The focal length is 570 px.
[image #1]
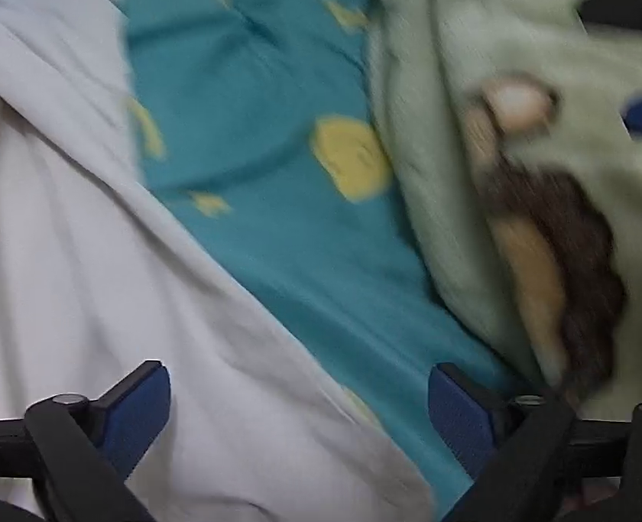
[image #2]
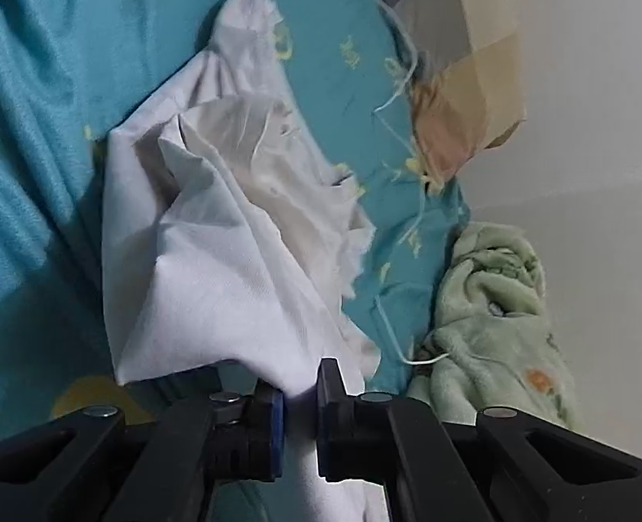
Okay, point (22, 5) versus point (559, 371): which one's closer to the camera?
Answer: point (22, 5)
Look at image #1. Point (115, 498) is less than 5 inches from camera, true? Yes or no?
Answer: yes
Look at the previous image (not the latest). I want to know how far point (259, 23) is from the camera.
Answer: 17 inches
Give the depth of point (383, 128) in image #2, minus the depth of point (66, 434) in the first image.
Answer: 29 inches
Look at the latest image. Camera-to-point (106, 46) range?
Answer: 12 inches
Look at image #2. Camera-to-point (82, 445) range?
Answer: 3 inches
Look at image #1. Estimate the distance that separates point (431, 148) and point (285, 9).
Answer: 9 inches
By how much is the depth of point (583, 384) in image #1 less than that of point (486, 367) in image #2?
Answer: 19 inches
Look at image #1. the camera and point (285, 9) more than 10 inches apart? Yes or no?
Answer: yes
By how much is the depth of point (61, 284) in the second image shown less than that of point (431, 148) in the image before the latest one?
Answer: 3 inches
